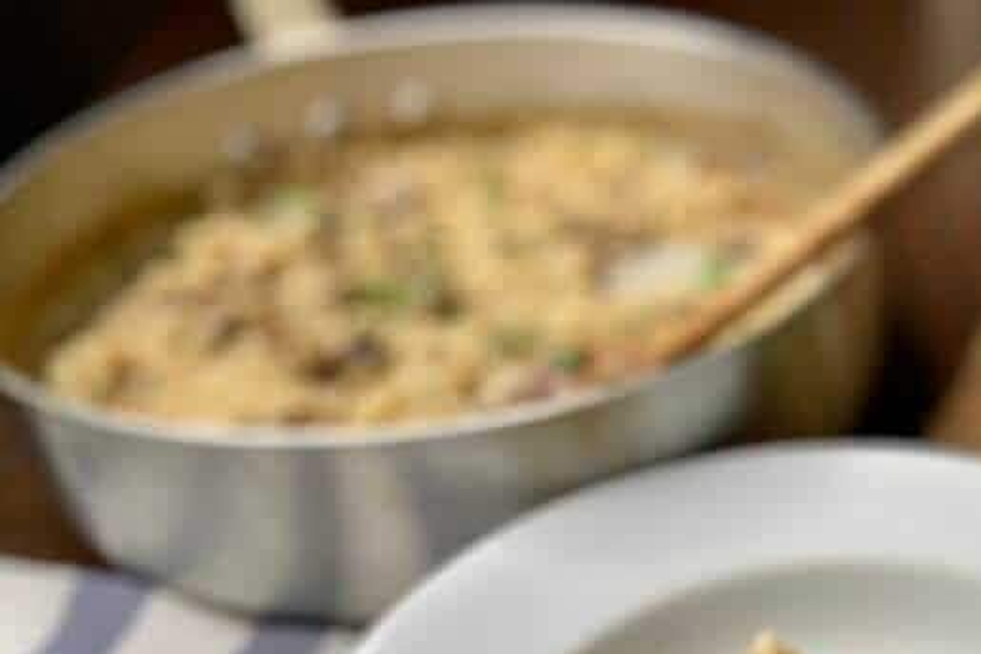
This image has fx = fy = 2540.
Input: What's the physical length of the risotto in pan at [433, 269]? (in mm) No need to be exact. Tell me briefly.
Output: Looks like 262 mm.
